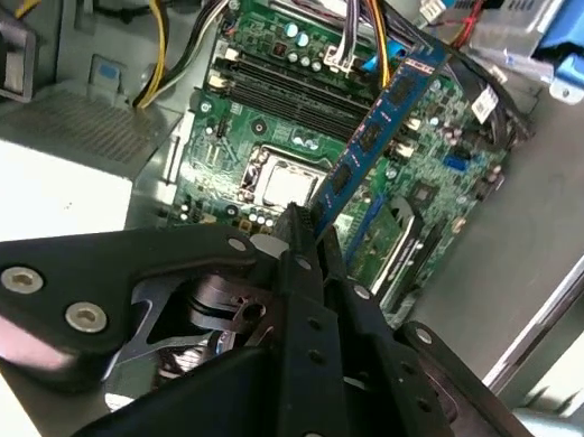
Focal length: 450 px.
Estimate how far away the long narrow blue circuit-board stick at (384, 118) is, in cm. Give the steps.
True span ~ 6.8 cm
Edge pixels: (312, 223), (434, 46)
Span in the image = sqrt((434 - 312)**2 + (223 - 46)**2) = 215 px
Depth = focal length * true span / span in the image = 450 * 6.8 / 215 = 14.2 cm
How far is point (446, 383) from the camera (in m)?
0.110
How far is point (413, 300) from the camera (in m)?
0.426
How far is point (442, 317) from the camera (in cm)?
38.3
